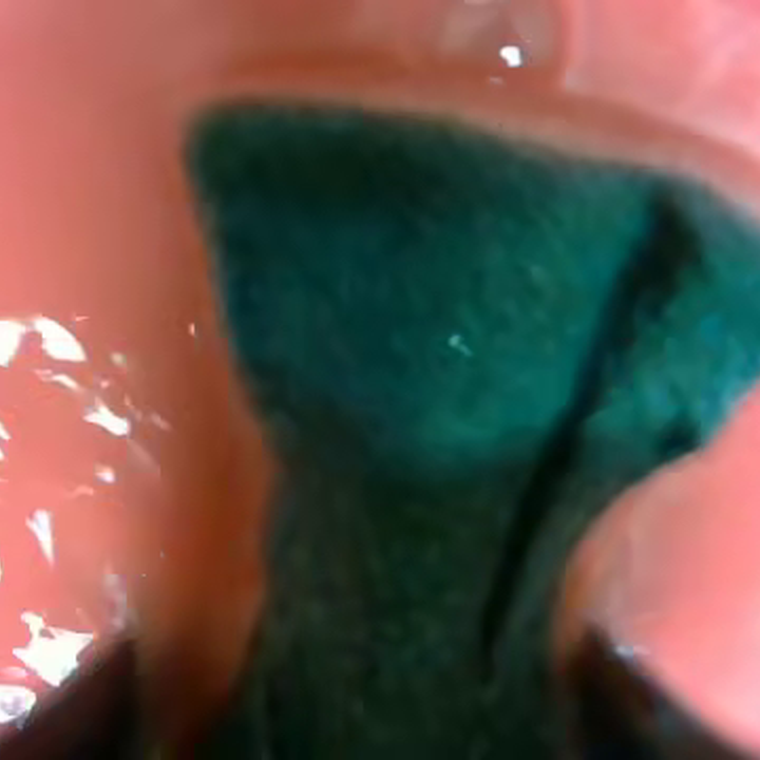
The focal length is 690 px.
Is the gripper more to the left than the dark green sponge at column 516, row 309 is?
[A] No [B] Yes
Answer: [B] Yes
